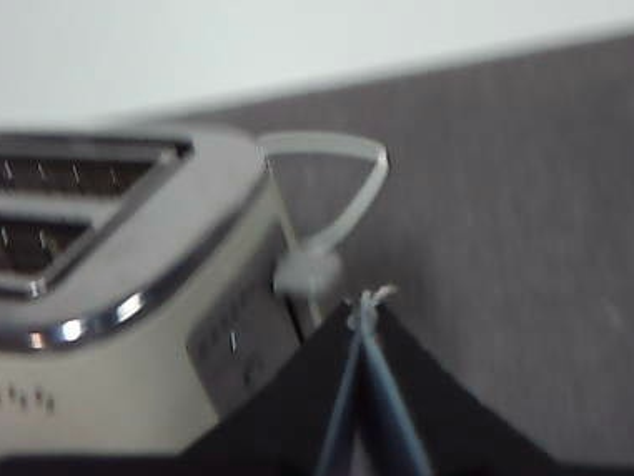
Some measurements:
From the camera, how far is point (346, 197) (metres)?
Maybe 0.630 metres.
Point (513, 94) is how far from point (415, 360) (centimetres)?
Close to 63.1 centimetres.
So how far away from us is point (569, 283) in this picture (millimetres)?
486 millimetres from the camera.
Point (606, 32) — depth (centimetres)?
Its depth is about 74.4 centimetres.
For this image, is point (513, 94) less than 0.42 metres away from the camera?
No
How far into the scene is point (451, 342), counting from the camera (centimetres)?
Point (451, 342) sits about 47.5 centimetres away.
